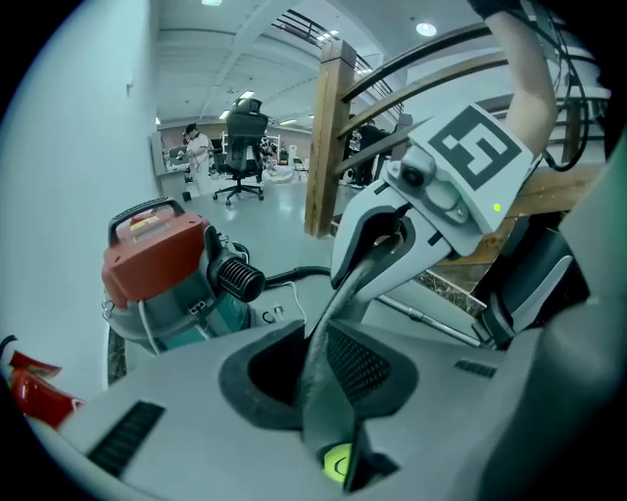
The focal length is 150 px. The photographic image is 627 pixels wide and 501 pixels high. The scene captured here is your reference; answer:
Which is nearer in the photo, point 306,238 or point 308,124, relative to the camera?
point 306,238

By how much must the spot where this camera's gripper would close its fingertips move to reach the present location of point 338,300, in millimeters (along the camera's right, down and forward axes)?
(15, -6, 18)

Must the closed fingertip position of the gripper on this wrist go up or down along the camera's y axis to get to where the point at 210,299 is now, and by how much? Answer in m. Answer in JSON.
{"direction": "down", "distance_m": 0.031}

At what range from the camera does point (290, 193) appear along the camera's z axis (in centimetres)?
218.1

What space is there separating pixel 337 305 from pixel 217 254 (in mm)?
187

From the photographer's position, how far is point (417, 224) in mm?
110

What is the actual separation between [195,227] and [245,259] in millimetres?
591

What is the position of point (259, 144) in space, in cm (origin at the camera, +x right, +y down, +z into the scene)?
(-61.1, -118.1, 140.7)

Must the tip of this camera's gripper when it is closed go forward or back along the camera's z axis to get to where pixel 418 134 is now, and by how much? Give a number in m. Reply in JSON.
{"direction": "back", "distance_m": 0.027}

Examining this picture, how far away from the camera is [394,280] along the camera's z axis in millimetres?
114

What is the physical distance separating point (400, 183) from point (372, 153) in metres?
0.693

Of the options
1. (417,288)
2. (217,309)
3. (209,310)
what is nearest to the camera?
(209,310)

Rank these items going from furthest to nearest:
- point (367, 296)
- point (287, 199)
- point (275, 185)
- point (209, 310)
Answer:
point (275, 185), point (287, 199), point (209, 310), point (367, 296)

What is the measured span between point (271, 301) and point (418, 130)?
0.649 meters

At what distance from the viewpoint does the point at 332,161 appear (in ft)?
2.617

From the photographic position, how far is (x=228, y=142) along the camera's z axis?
4.038 feet

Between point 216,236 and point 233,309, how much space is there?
20.7 centimetres

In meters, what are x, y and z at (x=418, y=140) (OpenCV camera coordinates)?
(0.081, -0.084, 0.084)

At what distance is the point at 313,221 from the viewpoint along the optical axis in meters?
1.036

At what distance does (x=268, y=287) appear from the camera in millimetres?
650

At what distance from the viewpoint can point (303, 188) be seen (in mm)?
2557

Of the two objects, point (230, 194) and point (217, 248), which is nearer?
point (217, 248)

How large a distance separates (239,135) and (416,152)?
5.874ft

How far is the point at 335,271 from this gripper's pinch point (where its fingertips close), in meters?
0.045

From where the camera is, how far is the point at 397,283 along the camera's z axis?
11.2 centimetres

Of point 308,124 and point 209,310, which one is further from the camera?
point 308,124

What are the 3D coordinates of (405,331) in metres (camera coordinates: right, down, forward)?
(0.375, 0.339, 0.504)
